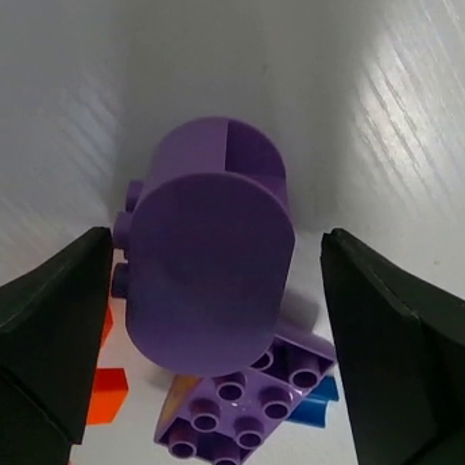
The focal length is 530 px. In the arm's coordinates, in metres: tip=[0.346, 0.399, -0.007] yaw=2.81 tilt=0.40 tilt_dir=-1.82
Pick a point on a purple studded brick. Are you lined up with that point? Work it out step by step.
Purple studded brick: at (205, 231)
Where the gripper would land: (215, 234)
Gap right in the picture ≈ -0.002 m
Gap up in the picture ≈ 0.017 m
Picture right, in the arm's axes = (cos(yaw), sin(yaw)) = (cos(2.81), sin(2.81)) = (-0.946, 0.326)
Picture up, in the arm's axes = (-sin(yaw), cos(yaw)) = (-0.326, -0.946)
Move = gap right * picture right + gap up * picture up = -0.002 * (-0.946, 0.326) + 0.017 * (-0.326, -0.946) = (-0.004, -0.017) m
Target = tip + move = (0.346, 0.399) + (-0.004, -0.017) = (0.342, 0.382) m
Distance to move = sqrt((-0.004)^2 + (-0.017)^2) = 0.017 m
Lined up (within 0.02 m)? 0.017 < 0.02, so yes
